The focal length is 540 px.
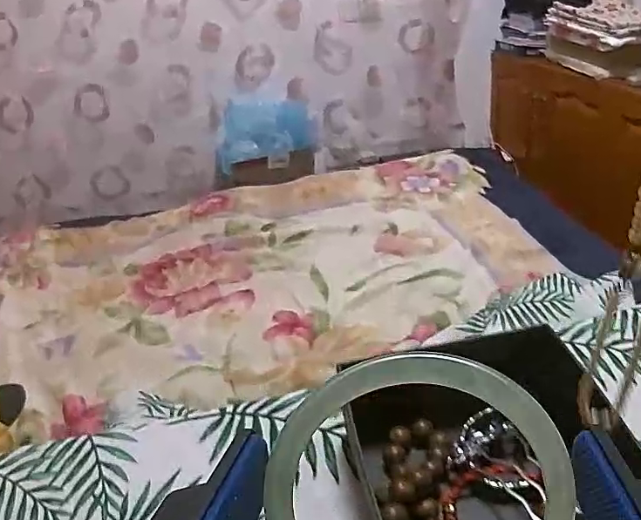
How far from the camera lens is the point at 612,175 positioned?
1558mm

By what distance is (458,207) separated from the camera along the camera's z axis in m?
1.27

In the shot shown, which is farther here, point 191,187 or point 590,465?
point 191,187

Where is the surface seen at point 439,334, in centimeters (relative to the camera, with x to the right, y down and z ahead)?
(18.4, 11.6, 80.9)

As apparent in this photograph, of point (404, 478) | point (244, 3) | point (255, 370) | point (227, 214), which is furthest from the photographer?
point (244, 3)

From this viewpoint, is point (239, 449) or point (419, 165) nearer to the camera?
point (239, 449)

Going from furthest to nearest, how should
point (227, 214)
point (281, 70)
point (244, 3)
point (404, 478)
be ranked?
point (281, 70) > point (244, 3) > point (227, 214) > point (404, 478)

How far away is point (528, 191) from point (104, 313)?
104.9 cm

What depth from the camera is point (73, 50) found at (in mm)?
1730

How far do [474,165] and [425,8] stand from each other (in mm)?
880

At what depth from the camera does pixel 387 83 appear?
2.06 metres

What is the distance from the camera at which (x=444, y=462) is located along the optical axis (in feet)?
0.88

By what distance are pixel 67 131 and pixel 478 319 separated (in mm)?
1722

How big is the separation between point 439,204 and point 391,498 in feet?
3.64

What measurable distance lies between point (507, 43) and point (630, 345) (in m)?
2.04

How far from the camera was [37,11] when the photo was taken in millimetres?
1620

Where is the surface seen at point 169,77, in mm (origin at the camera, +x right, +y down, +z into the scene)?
(-583, -681, 1881)

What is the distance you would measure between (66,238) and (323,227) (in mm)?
678

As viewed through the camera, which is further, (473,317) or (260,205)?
(260,205)

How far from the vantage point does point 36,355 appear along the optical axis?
0.89m

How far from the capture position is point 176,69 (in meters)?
1.88

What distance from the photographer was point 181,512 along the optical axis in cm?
8.8

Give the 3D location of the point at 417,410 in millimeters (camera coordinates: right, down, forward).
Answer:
(55, 88, 300)
